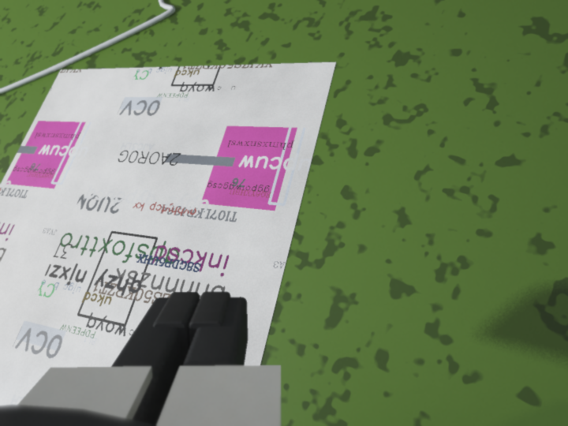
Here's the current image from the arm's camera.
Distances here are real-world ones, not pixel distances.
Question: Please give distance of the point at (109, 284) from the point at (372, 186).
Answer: Just about 14.5cm.

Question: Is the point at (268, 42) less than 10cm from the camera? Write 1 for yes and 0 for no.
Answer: 0

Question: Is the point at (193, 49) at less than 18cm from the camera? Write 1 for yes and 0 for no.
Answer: 0

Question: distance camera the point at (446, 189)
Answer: 20.9cm or so.

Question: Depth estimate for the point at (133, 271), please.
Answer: Estimated at 24.1cm.

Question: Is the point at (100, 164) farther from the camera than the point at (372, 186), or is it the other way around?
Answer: The point at (100, 164) is more distant.

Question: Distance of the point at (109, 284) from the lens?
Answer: Somewhere near 24.2cm.

